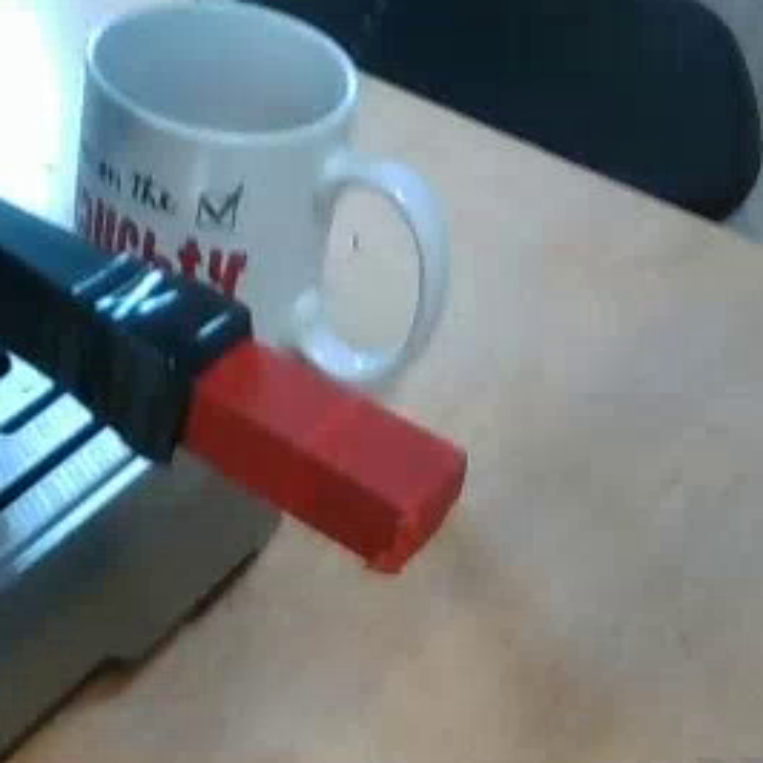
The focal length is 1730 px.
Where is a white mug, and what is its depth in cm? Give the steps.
Location: (219, 167)
Opposite edges: (86, 71), (445, 270)
Span in the image = sqrt((445 - 86)^2 + (270 - 71)^2) = 410 px
Actual span ≈ 11.7 cm
Depth = focal length * actual span / span in the image = 1730 * 11.7 / 410 = 49.4 cm
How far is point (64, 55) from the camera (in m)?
0.69
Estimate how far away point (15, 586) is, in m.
0.40
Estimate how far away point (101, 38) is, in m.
0.52
